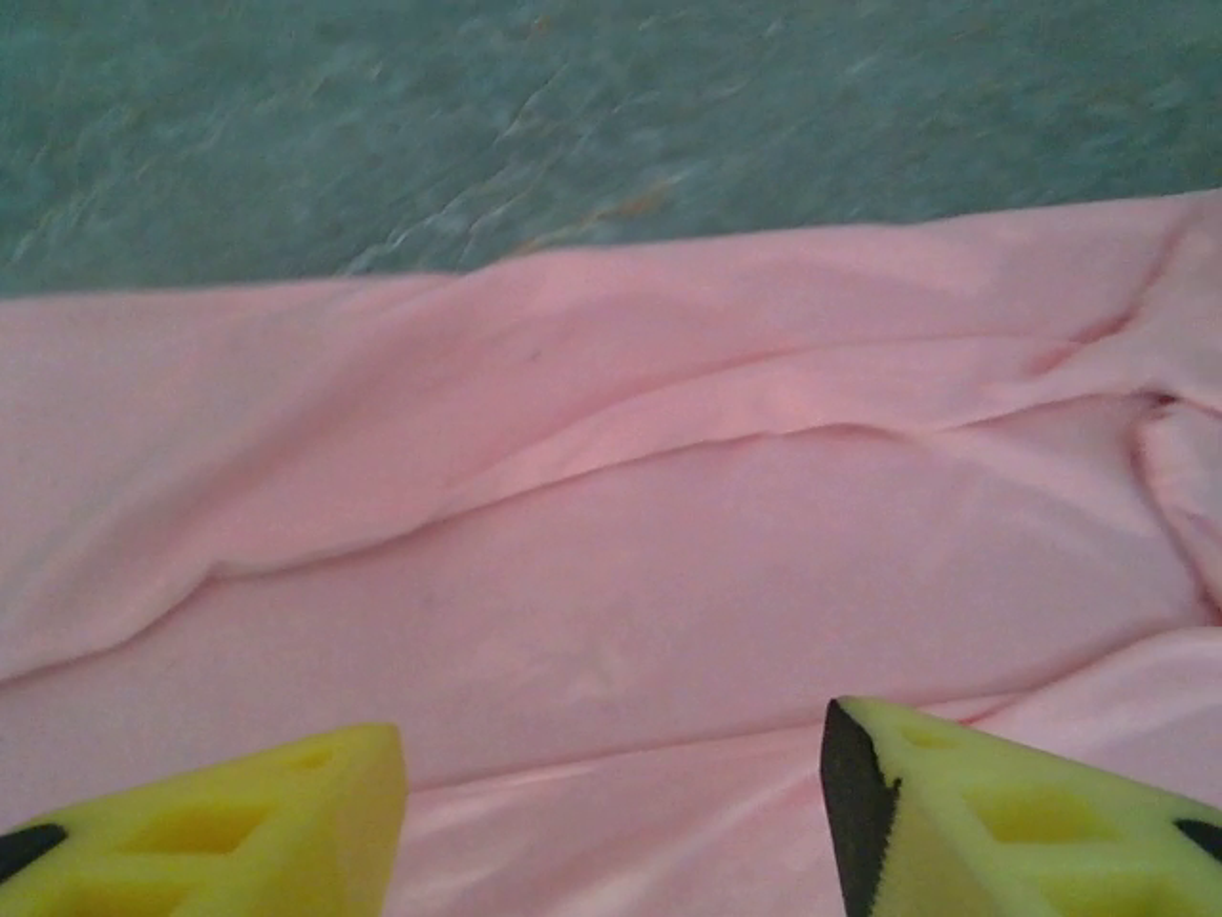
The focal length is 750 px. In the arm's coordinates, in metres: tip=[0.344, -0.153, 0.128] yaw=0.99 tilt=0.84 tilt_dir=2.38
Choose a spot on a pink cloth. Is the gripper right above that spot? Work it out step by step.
Pink cloth: at (579, 516)
Spot straight below the gripper: (532, 744)
Gap right in the image ≈ 0.012 m
Gap up in the image ≈ 0.063 m
Image right, in the arm's axes = (cos(yaw), sin(yaw)) = (cos(0.99), sin(0.99)) = (0.549, 0.836)
Image up, in the arm's axes = (-sin(yaw), cos(yaw)) = (-0.836, 0.549)
Move = gap right × image right + gap up × image up = 0.012 × (0.549, 0.836) + 0.063 × (-0.836, 0.549) = (-0.046, 0.045) m
Target = tip + move = (0.344, -0.153) + (-0.046, 0.045) = (0.298, -0.108) m
Distance to move = √((-0.046)² + 0.045²) = 0.064 m
Lined up (within 0.02 m)? 0.064 ≥ 0.02, so no
